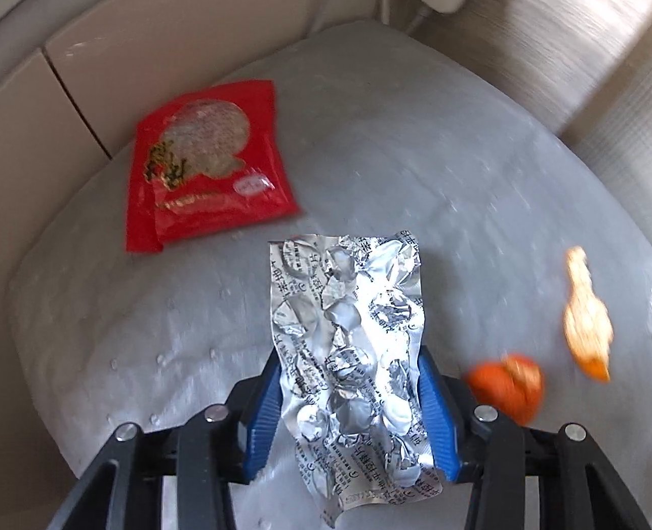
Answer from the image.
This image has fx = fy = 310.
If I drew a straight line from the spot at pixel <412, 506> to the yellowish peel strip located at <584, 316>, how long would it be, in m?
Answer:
~0.136 metres
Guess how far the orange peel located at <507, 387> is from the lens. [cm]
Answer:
~10.4 centimetres
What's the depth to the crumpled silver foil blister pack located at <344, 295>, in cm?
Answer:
~11.7 centimetres
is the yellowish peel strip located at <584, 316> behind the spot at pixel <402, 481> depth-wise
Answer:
yes
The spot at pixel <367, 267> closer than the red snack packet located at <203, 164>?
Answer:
yes
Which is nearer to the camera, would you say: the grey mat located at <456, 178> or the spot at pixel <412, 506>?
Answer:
the spot at pixel <412, 506>
